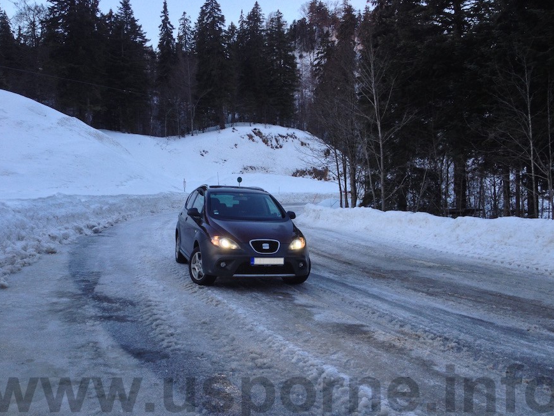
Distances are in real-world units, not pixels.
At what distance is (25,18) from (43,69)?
736 cm

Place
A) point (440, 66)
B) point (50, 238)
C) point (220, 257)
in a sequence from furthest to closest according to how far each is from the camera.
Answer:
point (440, 66), point (50, 238), point (220, 257)

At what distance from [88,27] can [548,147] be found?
52.0 m

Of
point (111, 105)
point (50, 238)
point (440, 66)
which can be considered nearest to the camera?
point (50, 238)

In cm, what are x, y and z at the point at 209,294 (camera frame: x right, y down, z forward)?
(-101, 130, 579)

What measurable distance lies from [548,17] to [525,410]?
13.8 m

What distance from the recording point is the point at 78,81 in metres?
46.5

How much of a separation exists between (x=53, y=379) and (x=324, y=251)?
302 inches

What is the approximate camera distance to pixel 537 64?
12913 mm

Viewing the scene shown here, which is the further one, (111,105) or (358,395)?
(111,105)

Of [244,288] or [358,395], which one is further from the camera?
[244,288]

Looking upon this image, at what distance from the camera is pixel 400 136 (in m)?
19.4

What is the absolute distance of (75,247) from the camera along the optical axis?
32.7 feet

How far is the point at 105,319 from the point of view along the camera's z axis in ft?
15.2

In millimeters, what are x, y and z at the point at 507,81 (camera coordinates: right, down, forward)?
(8248, -4535, 13972)

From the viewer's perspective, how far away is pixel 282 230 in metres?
6.57

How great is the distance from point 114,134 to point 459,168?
47.0m

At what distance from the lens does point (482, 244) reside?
966cm

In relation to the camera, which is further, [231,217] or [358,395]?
[231,217]

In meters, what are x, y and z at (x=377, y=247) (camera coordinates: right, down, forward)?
(2.78, 1.09, 10.79)

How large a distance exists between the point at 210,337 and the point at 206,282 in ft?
7.14

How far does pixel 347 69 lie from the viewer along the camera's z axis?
19427mm

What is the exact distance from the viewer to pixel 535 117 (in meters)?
13.7
